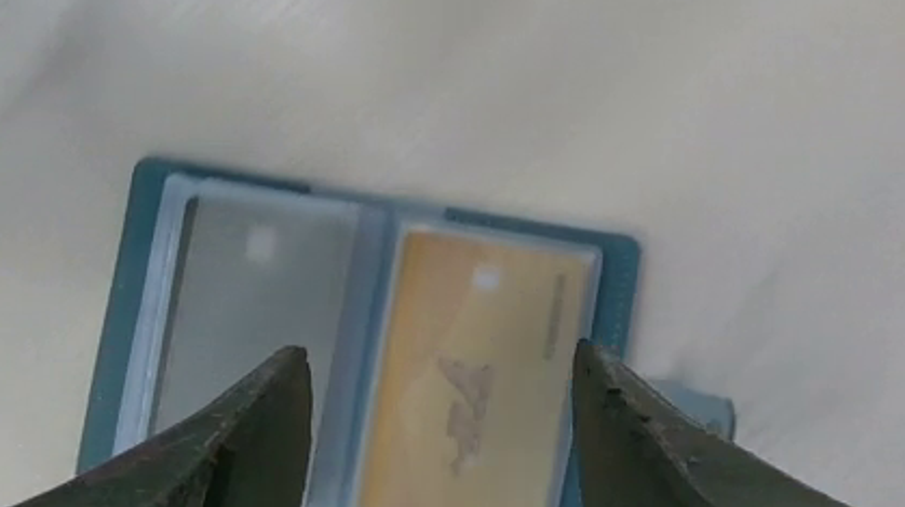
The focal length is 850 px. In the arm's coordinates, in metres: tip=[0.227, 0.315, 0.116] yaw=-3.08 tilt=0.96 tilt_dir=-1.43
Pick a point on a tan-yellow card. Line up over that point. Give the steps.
Tan-yellow card: pixel (467, 441)
Going straight down, the gripper lands at: (488, 347)
Error right in the image ≈ -0.006 m
Error up in the image ≈ -0.027 m
Image right, in the arm's axes = (cos(yaw), sin(yaw)) = (cos(-3.08), sin(-3.08)) = (-0.998, -0.062)
Image up, in the arm's axes = (-sin(yaw), cos(yaw)) = (0.062, -0.998)
Move = error right × image right + error up × image up = -0.006 × (-0.998, -0.062) + (-0.027) × (0.062, -0.998) = (0.004, 0.027) m
New position = tip + move = (0.227, 0.315) + (0.004, 0.027) = (0.231, 0.342) m
Distance to move = √(0.004² + 0.027²) = 0.027 m
Lined up before the move (within 0.02 m)? 0.027 ≥ 0.02, so no
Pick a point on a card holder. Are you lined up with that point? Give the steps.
Card holder: pixel (437, 318)
Going straight down, the gripper lands at: (488, 347)
Error right in the image ≈ -0.014 m
Error up in the image ≈ 0.009 m
Image right, in the arm's axes = (cos(yaw), sin(yaw)) = (cos(-3.08), sin(-3.08)) = (-0.998, -0.062)
Image up, in the arm's axes = (-sin(yaw), cos(yaw)) = (0.062, -0.998)
Move = error right × image right + error up × image up = -0.014 × (-0.998, -0.062) + 0.009 × (0.062, -0.998) = (0.015, -0.008) m
New position = tip + move = (0.227, 0.315) + (0.015, -0.008) = (0.242, 0.307) m
Distance to move = √(0.015² + (-0.008)²) = 0.017 m
Lined up (within 0.02 m)? 0.017 < 0.02, so yes
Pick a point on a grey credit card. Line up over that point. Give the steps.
Grey credit card: pixel (260, 279)
Going straight down, the gripper lands at: (488, 347)
Error right in the image ≈ -0.068 m
Error up in the image ≈ 0.020 m
Image right, in the arm's axes = (cos(yaw), sin(yaw)) = (cos(-3.08), sin(-3.08)) = (-0.998, -0.062)
Image up, in the arm's axes = (-sin(yaw), cos(yaw)) = (0.062, -0.998)
Move = error right × image right + error up × image up = -0.068 × (-0.998, -0.062) + 0.020 × (0.062, -0.998) = (0.069, -0.016) m
New position = tip + move = (0.227, 0.315) + (0.069, -0.016) = (0.296, 0.299) m
Distance to move = √(0.069² + (-0.016)²) = 0.071 m
Lined up before the move (within 0.02 m)? 0.071 ≥ 0.02, so no
